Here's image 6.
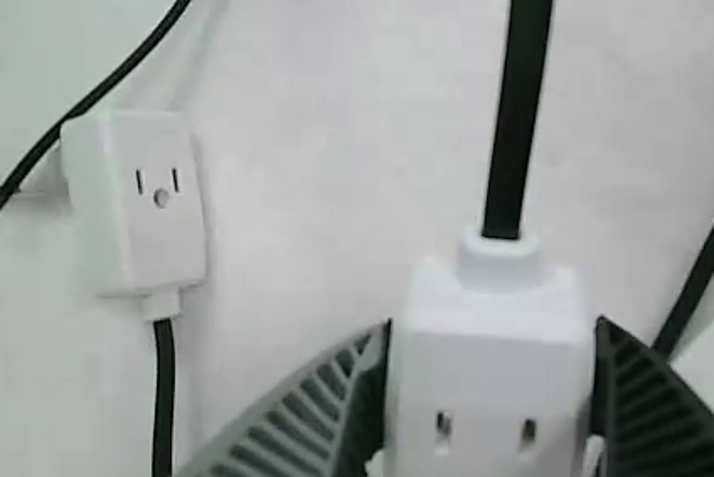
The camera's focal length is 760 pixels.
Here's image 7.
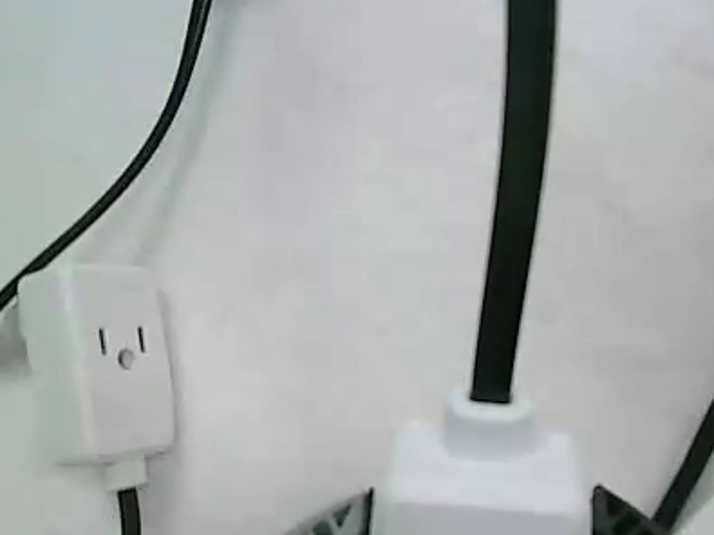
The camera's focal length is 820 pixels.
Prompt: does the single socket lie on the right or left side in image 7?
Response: Left.

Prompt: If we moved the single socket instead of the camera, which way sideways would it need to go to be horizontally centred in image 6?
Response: Right.

